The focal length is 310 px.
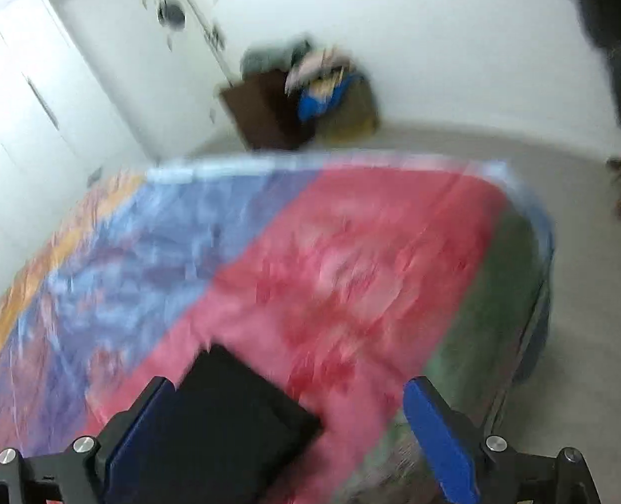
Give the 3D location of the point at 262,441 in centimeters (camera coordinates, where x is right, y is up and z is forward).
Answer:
(-3.0, -12.4, 17.2)

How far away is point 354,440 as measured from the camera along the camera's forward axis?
6.47 inches

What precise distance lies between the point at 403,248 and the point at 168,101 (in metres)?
2.84

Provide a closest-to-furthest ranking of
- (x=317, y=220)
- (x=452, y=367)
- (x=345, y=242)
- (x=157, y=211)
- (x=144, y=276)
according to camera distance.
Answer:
(x=452, y=367)
(x=345, y=242)
(x=317, y=220)
(x=144, y=276)
(x=157, y=211)

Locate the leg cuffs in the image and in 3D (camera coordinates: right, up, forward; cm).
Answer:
(233, 431), at (-5.3, -12.5, 18.4)

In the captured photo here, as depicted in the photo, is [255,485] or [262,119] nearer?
[255,485]

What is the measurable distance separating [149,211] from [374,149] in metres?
1.25

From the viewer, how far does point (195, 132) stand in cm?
267.0

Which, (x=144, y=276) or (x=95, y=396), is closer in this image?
(x=95, y=396)

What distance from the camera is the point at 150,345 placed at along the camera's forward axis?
1.016ft

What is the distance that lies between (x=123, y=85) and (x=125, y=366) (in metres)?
2.65

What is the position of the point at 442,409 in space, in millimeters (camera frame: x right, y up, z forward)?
(42, -47, 79)

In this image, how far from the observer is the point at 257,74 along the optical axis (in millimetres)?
1491

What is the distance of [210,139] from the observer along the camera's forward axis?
2.81 metres

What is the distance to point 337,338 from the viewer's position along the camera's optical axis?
221mm

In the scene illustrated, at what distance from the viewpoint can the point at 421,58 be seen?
1.30m

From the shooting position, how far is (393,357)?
19.0 cm

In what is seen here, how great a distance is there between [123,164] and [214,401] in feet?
7.73
